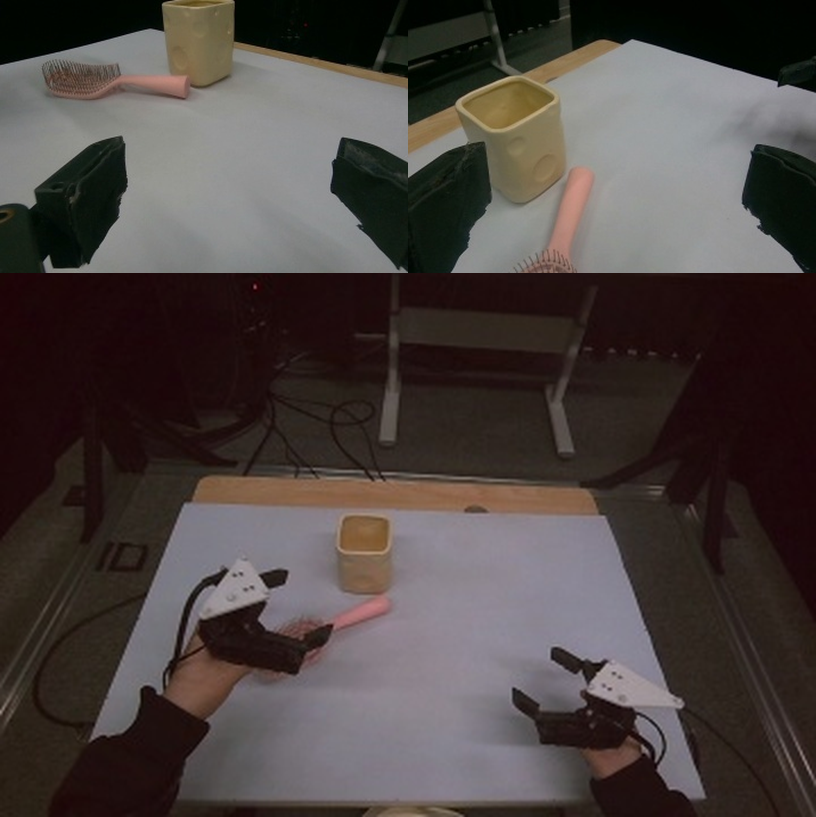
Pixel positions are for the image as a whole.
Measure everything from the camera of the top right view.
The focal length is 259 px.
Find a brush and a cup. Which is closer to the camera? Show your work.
Brush: at (567, 220), depth ≈ 25.1 cm
Cup: at (513, 136), depth ≈ 22.4 cm
Compare the depths: 22.4 < 25.1
Closer: cup
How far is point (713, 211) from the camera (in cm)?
28.5
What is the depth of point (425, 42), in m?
1.452
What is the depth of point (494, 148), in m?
0.231
